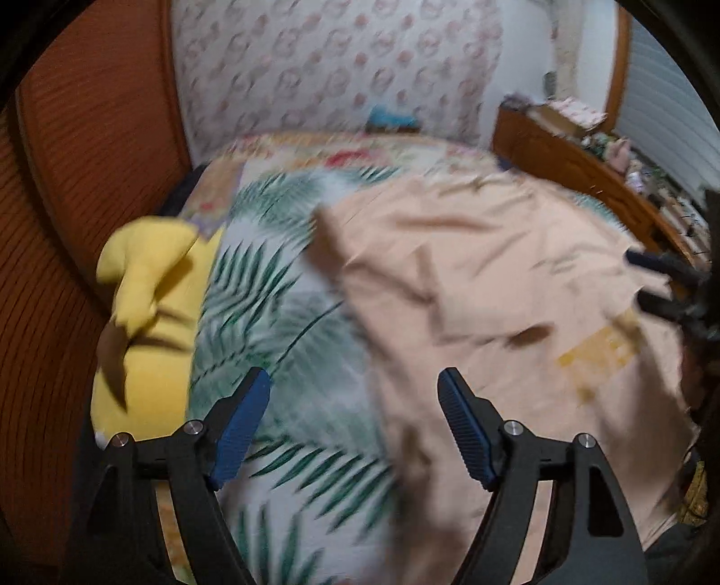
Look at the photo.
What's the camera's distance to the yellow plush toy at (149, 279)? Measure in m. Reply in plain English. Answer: The yellow plush toy at (149, 279) lies at roughly 0.269 m from the camera.
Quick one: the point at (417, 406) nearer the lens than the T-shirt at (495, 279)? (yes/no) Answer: yes
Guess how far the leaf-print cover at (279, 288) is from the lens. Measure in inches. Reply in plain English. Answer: The leaf-print cover at (279, 288) appears at a camera distance of 7.8 in.
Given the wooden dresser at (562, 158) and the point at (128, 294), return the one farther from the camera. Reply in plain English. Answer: Of the wooden dresser at (562, 158) and the point at (128, 294), the one farther from the camera is the wooden dresser at (562, 158).
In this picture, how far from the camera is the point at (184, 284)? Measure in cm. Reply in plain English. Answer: The distance from the camera to the point at (184, 284) is 33.9 cm.
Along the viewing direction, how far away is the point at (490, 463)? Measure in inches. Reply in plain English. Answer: The z-distance from the camera to the point at (490, 463) is 2.4 in.
